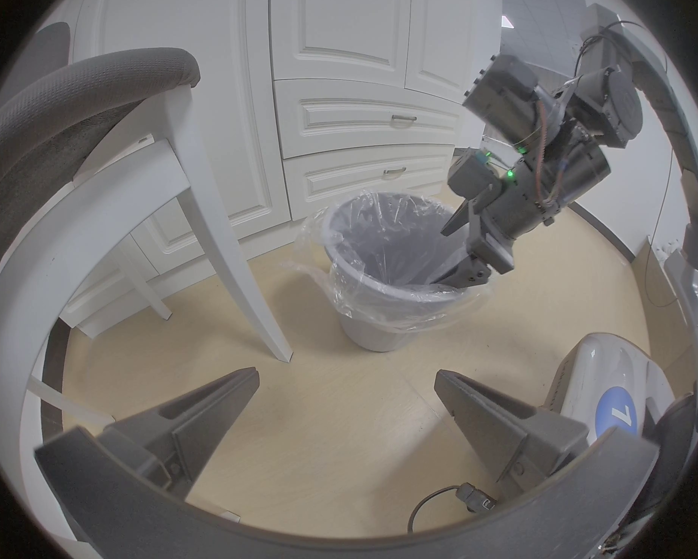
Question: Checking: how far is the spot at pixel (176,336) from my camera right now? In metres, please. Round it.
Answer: 0.37 m.

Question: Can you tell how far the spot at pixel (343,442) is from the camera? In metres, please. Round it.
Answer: 0.27 m.

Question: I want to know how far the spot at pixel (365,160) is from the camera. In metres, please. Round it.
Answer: 0.54 m.

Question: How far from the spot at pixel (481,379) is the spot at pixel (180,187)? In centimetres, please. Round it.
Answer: 54 cm.

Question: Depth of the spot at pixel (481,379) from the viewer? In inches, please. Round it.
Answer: 13 in.

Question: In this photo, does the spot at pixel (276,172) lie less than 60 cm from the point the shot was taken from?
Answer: Yes.

